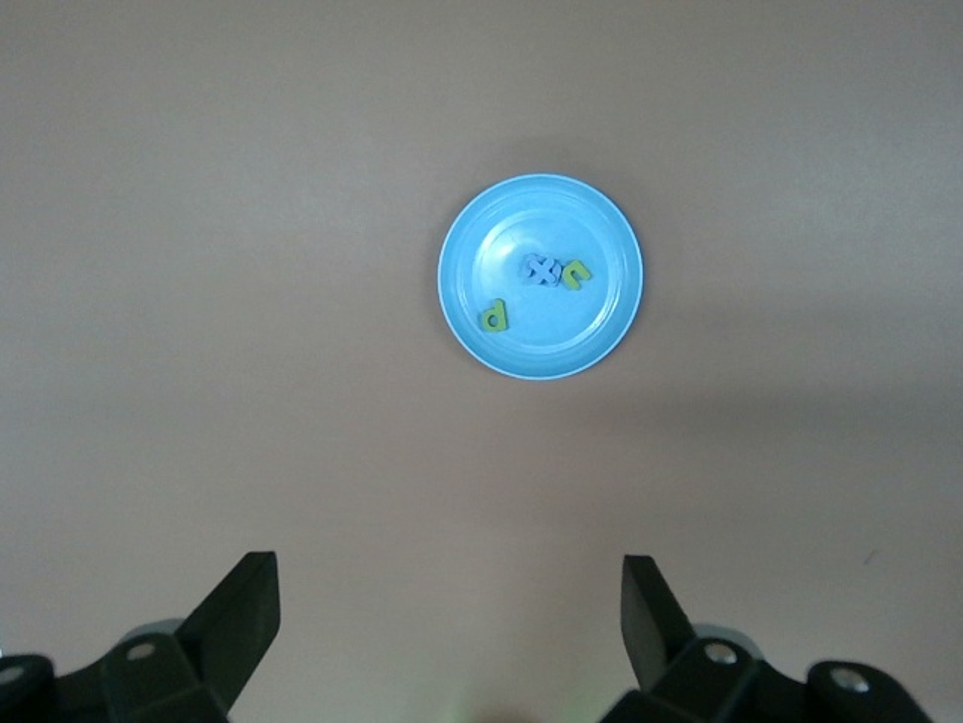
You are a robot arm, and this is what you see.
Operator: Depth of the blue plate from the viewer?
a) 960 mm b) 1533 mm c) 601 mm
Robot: c) 601 mm
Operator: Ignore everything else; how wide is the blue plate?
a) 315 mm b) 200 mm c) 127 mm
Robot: b) 200 mm
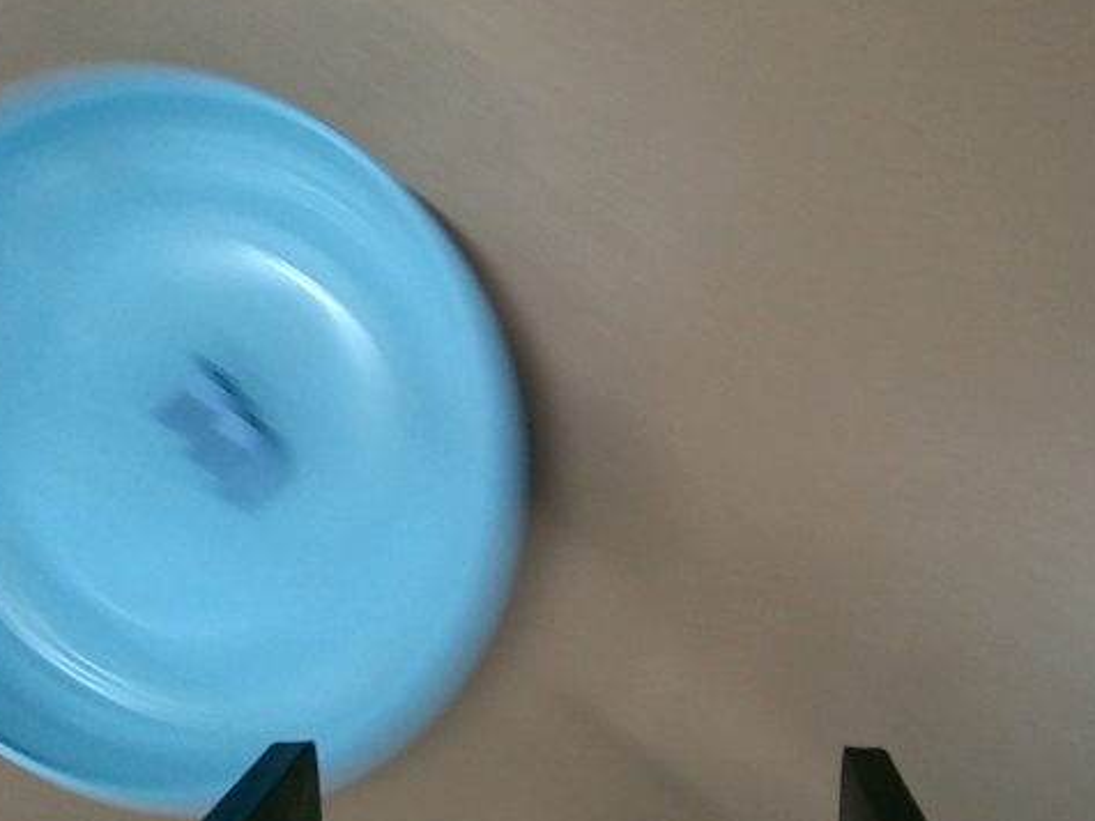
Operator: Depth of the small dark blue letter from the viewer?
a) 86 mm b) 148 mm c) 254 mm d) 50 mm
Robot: c) 254 mm
